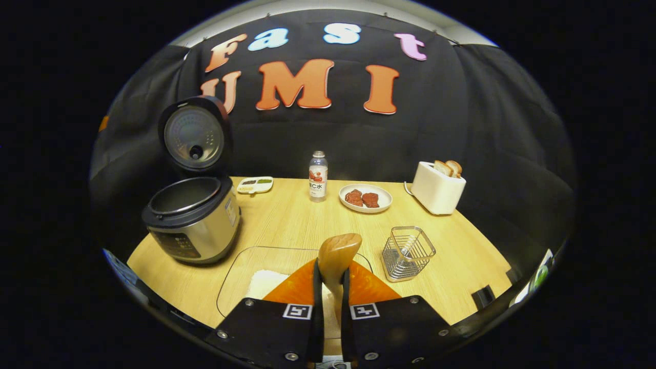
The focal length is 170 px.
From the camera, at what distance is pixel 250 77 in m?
0.56

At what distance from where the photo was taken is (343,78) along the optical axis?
23.38 inches

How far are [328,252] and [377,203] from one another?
0.52 metres

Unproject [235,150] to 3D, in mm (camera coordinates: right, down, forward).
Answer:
(-522, -242, 771)

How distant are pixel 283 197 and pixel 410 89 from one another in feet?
2.76

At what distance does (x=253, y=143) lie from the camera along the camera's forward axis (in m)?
0.75

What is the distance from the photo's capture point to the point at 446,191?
442 mm

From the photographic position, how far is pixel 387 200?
591 millimetres

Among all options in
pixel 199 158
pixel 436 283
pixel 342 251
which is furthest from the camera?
pixel 199 158

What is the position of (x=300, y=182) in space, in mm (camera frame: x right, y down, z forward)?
(-143, -34, 777)

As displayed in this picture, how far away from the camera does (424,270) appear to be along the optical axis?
28.1cm

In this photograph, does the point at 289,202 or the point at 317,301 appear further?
the point at 289,202

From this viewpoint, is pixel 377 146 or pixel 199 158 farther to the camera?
pixel 377 146

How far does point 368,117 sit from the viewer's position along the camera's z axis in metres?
0.69

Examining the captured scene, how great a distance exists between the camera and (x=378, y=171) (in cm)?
82.5

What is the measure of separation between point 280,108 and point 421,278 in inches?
34.96

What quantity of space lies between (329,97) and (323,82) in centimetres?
9.3

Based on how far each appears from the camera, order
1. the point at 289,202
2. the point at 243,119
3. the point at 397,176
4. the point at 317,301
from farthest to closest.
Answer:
the point at 397,176 > the point at 243,119 > the point at 289,202 > the point at 317,301

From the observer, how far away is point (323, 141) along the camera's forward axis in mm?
754

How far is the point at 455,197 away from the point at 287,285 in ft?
1.94

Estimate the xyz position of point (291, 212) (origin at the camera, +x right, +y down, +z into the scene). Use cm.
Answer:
(-12.4, 8.8, 51.9)

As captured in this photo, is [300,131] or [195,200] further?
[300,131]

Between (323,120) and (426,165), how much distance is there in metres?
0.51
